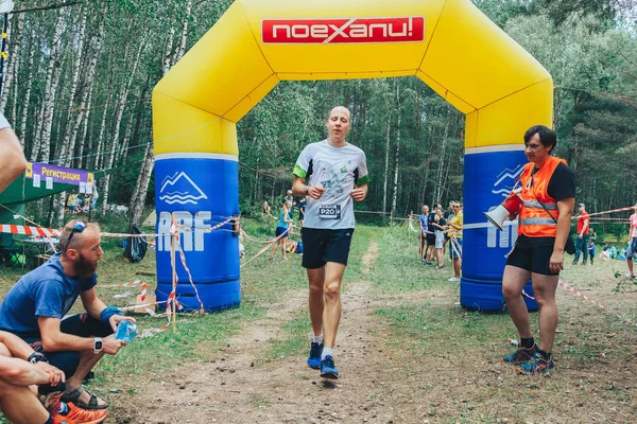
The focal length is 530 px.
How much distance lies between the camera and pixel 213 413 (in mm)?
3406

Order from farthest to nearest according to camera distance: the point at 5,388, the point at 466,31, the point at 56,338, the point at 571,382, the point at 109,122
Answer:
the point at 109,122 → the point at 466,31 → the point at 571,382 → the point at 56,338 → the point at 5,388

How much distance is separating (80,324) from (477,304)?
17.3 feet

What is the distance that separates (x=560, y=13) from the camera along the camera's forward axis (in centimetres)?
709

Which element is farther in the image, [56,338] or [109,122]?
[109,122]

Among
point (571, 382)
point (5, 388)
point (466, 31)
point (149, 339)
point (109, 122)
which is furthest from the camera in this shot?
point (109, 122)

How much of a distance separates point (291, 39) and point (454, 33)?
82.7 inches

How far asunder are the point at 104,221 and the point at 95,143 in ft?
41.9

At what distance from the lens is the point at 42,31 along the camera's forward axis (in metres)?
24.5

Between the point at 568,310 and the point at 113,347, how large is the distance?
6.30 m

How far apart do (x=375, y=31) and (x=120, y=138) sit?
105 feet

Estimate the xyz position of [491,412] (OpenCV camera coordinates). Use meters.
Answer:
(1.11, 1.29, 3.39)

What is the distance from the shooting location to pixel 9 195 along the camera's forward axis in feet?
35.0

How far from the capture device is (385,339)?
5.89 metres

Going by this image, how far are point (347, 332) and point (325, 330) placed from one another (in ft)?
7.03

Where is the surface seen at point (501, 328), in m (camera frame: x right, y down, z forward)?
(2.11, 1.34, 6.09)

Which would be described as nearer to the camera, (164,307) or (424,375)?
(424,375)

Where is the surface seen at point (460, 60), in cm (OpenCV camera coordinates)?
(184, -197, 686)

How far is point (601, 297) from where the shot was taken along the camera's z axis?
28.2ft

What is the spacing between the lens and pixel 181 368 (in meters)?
4.63

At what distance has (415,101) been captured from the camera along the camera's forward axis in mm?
38312

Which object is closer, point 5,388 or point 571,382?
point 5,388

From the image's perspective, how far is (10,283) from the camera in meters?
9.77
